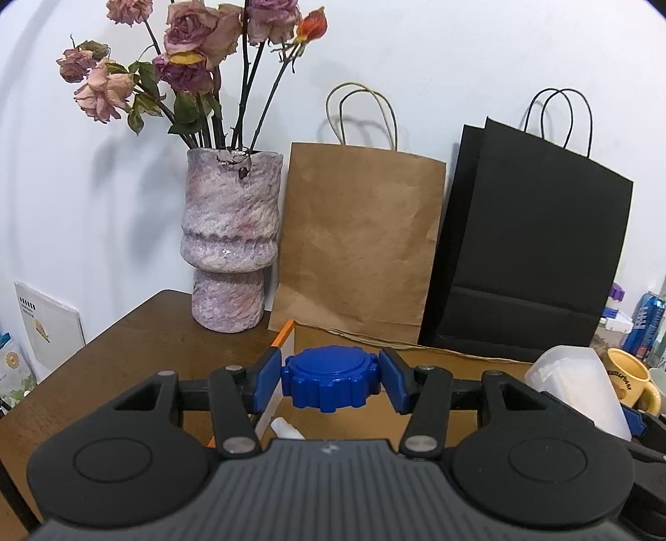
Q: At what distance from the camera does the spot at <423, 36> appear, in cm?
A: 34.0 centimetres
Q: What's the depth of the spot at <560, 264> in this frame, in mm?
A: 314 millimetres
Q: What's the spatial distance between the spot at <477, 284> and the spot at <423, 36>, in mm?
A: 364 millimetres
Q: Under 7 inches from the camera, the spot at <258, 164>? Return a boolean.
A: false
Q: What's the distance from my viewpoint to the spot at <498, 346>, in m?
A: 0.356 metres
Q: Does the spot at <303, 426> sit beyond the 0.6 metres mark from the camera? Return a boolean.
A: false
